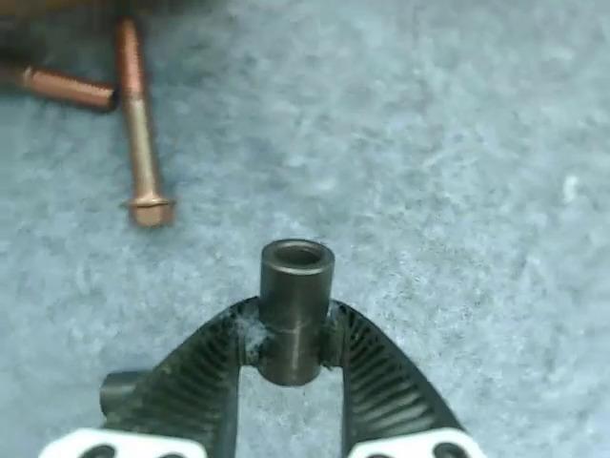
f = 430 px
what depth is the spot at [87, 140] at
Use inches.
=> Roughly 7 inches
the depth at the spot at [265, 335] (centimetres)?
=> Roughly 10 centimetres
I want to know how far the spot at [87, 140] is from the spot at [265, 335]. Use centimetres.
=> Roughly 12 centimetres
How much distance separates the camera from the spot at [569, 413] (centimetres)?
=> Roughly 18 centimetres
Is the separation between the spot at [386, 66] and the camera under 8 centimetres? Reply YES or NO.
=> NO
